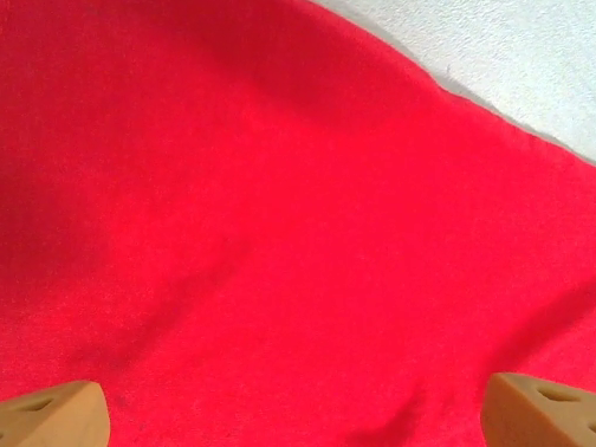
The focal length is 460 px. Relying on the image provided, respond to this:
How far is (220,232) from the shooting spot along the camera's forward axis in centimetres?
13.6

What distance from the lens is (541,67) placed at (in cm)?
19.2

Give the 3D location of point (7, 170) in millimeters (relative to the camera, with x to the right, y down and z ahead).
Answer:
(-69, -12, 107)

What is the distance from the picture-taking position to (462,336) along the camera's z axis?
19.8cm

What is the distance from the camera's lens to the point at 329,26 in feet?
0.46

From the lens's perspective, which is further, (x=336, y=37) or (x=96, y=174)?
(x=336, y=37)

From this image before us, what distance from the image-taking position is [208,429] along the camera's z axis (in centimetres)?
14.6

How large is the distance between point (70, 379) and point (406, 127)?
131 mm

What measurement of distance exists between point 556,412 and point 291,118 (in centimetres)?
10.0

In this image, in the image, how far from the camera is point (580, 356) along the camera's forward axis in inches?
9.71

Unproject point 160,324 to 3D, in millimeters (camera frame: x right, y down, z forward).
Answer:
(-40, 29, 132)

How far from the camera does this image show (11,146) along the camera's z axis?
0.11 m

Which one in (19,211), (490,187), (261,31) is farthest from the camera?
(490,187)

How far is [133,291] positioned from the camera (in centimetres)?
12.6

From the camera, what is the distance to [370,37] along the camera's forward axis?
14.8 centimetres

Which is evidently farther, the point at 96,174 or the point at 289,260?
the point at 289,260

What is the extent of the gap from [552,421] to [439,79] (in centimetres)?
12.7

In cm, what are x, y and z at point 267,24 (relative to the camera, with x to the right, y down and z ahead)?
(-0.9, -5.6, 13.0)

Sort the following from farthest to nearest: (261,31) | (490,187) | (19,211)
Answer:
1. (490,187)
2. (261,31)
3. (19,211)

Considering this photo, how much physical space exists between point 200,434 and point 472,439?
5.38 inches

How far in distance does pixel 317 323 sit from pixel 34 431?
10.1cm

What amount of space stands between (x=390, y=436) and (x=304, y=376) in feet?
0.18
